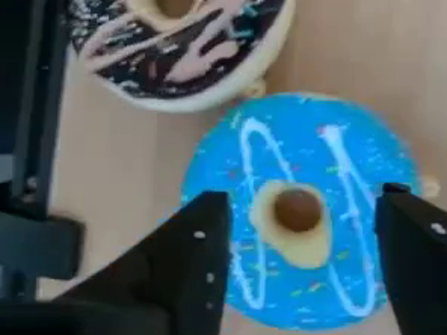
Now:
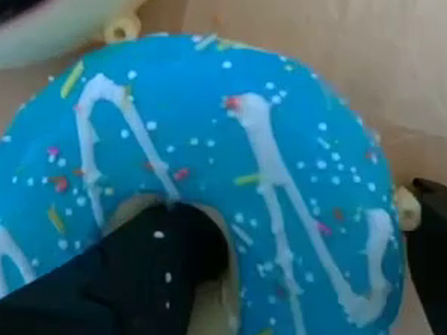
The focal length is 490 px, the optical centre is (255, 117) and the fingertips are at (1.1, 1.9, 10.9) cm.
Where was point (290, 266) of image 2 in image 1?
[357, 216]
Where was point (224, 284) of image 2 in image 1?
[319, 228]
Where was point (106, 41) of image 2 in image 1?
[246, 95]
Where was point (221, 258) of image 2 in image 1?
[317, 214]
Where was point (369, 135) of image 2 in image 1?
[399, 142]
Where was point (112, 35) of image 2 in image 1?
[250, 92]
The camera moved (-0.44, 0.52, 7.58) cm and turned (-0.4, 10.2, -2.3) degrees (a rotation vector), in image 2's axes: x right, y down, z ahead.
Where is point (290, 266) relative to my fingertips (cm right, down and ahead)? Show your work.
Match in image 1: (357, 216)
Lens distortion: small
With the camera's turn undone = (357, 216) rotated by (0.4, -10.2, 2.3) degrees = (264, 213)
Shift in y = 213 - 266 = -53 px
Pixels from centre = 213 - 117 = 96 px
Depth = (focal length × move down - pixels from centre × move ahead) / shift = (490 × 0.52 - 96 × 7.58) / (-53) = (254.8 - 727.68) / (-53) = -472.88 / (-53) = 8.9 cm
Right of the camera = (x - centre x) × depth / focal length = (290 - 255) × 8.9 / 490 = 0.6 cm
Down from the camera = (y - centre y) × depth / focal length = (266 - 117) × 8.9 / 490 = 2.7 cm
Offset = (right, down, depth) - fingertips = (0.6, 2.7, 8.9) - (1.1, 1.9, 10.9) = (-0.5, 0.8, -2.0) cm
Would closing now pinch that exact spot? yes
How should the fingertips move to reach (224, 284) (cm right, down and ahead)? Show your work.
Match in image 1: (319, 228)
Lens distortion: small
With the camera's turn undone = (319, 228) rotated by (0.4, -10.2, 2.3) degrees = (227, 224)
Shift in y = 224 - 284 = -60 px
Pixels from centre = 224 - 117 = 107 px
Depth = (focal length × move down - pixels from centre × move ahead) / shift = (490 × 0.52 - 107 × 7.58) / (-60) = (254.8 - 811.06) / (-60) = -556.26 / (-60) = 9.3 cm
Right of the camera = (x - centre x) × depth / focal length = (224 - 255) × 9.3 / 490 = -0.6 cm
Down from the camera = (y - centre y) × depth / focal length = (284 - 117) × 9.3 / 490 = 3.2 cm
Offset = (right, down, depth) - fingertips = (-0.6, 3.2, 9.3) - (1.1, 1.9, 10.9) = (-1.7, 1.3, -1.6) cm
Would closing now pinch that exact spot? yes
